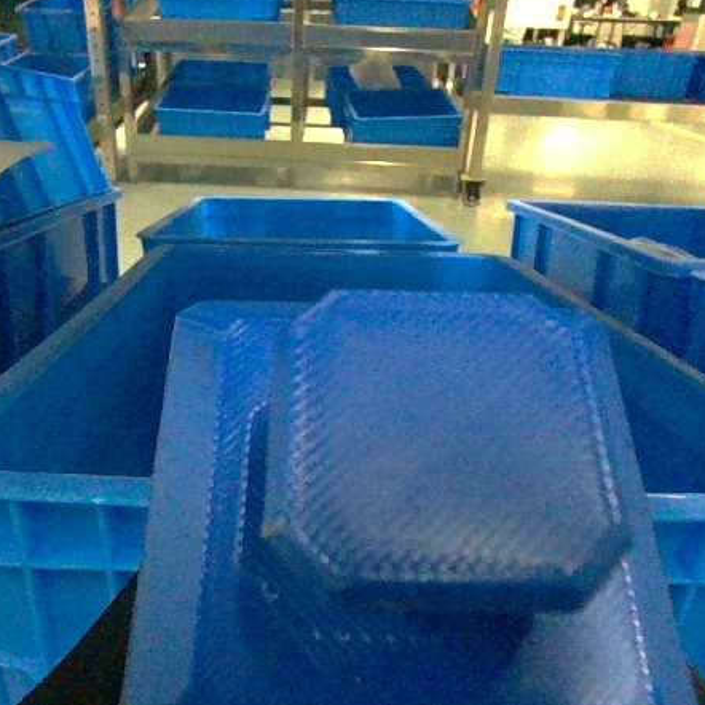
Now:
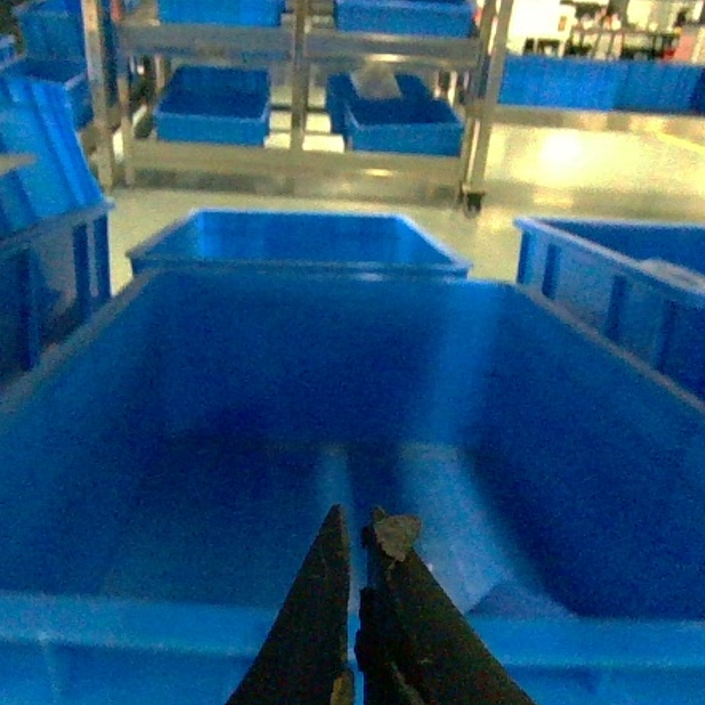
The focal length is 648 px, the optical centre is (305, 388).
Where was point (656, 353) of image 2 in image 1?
[638, 318]
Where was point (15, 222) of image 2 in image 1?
[31, 207]
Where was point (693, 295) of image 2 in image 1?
[669, 266]
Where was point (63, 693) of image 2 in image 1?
[112, 553]
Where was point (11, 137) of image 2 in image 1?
[26, 128]
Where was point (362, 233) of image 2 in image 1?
[361, 218]
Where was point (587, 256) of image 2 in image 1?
[575, 234]
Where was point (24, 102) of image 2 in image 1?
[36, 94]
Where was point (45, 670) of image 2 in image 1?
[98, 534]
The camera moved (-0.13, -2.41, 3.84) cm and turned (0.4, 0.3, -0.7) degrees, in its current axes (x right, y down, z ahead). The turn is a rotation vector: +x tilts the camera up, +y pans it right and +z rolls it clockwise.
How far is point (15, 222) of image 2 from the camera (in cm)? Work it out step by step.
Same point in image 1: (31, 207)
Lens distortion: small
Corrected for the turn = (31, 207) rotated by (-0.4, -0.3, 0.7) degrees = (30, 208)
Disparity in x = 30 - 15 = 15 px
Pixels from centre = 30 - 305 = -275 px
Depth = (focal length · move right - pixels from centre · move ahead) / disparity = (648 · (-0.13) - (-275) · 3.84) / 15 = (-84.24 - (-1056)) / 15 = 971.76 / 15 = 64.8 cm
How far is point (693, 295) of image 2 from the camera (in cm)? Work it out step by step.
Same point in image 1: (669, 266)
Lens distortion: small
Corrected for the turn = (669, 266) rotated by (-0.4, -0.3, 0.7) degrees = (666, 275)
Disparity in x = 666 - 693 = -27 px
Pixels from centre = 666 - 305 = 361 px
Depth = (focal length · move right - pixels from centre · move ahead) / disparity = (648 · (-0.13) - 361 · 3.84) / (-27) = (-84.24 - 1386.24) / (-27) = -1470.48 / (-27) = 54.5 cm
